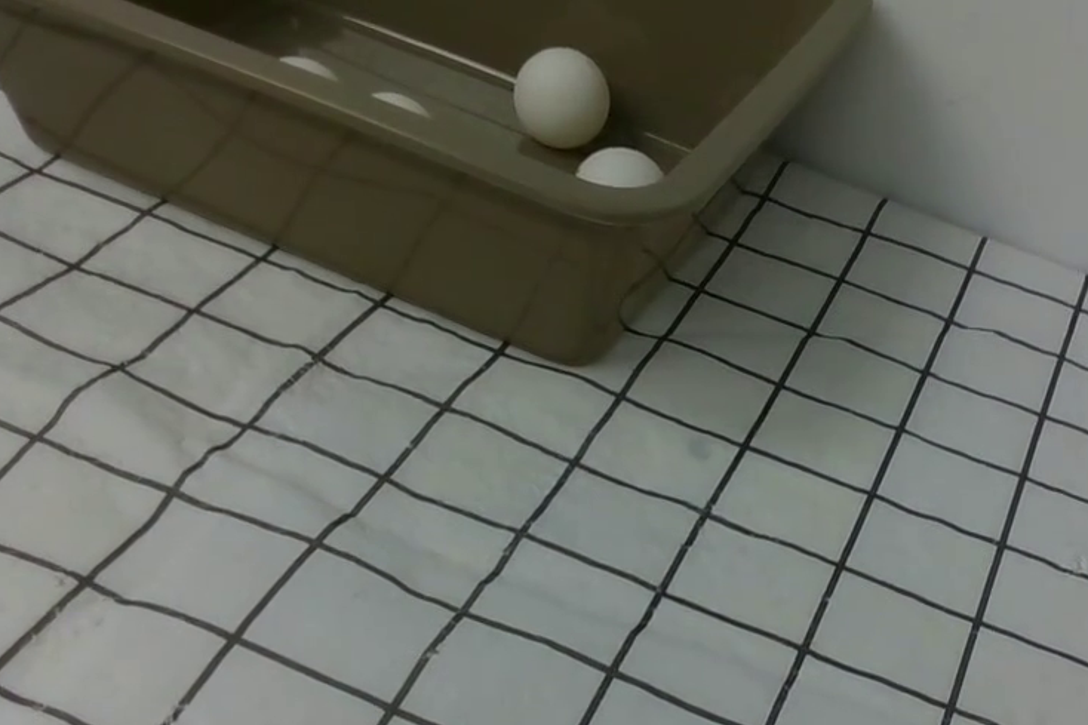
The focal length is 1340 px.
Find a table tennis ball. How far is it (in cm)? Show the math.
Location: (559, 79)
Endpoints: (513, 98), (608, 98)
Size in the image = 608 - 513 = 95 px
Physical size ≈ 4.0 cm
Depth = focal length × physical size / size in the image = 1340 × 4.0 / 95 = 56.4 cm
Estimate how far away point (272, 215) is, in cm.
48.4
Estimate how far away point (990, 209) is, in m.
0.595
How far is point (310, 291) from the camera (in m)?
0.485
